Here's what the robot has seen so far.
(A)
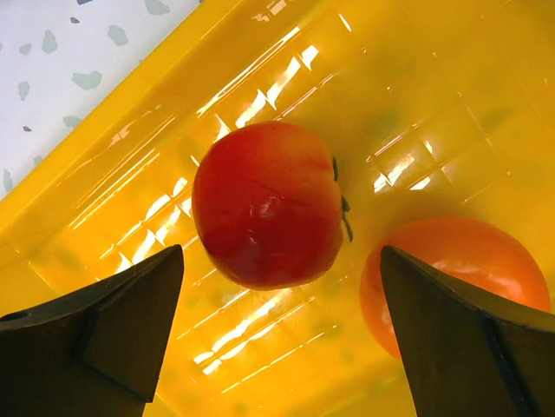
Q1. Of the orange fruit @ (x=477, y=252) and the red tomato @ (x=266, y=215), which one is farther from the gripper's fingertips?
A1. the orange fruit

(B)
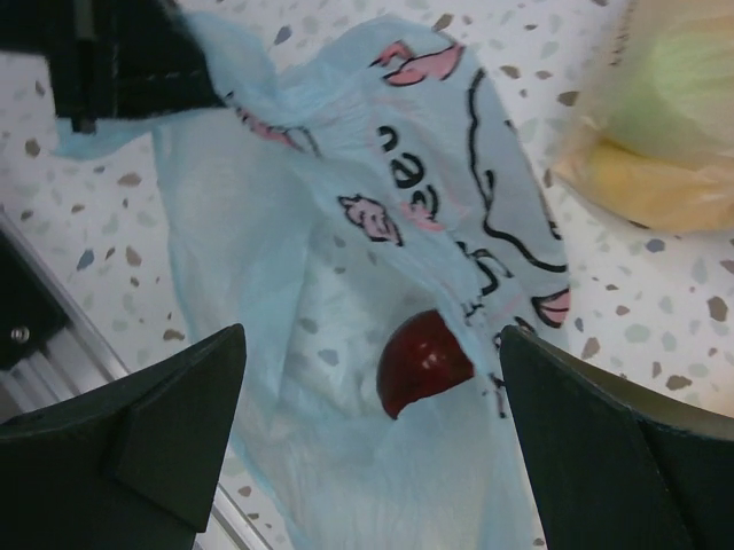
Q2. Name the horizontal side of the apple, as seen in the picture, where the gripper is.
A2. left

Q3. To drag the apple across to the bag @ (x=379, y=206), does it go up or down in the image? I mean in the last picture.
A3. up

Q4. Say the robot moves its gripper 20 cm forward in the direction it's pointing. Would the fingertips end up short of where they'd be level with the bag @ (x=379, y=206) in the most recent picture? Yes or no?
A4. no

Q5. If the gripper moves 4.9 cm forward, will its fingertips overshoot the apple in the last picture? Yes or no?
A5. no

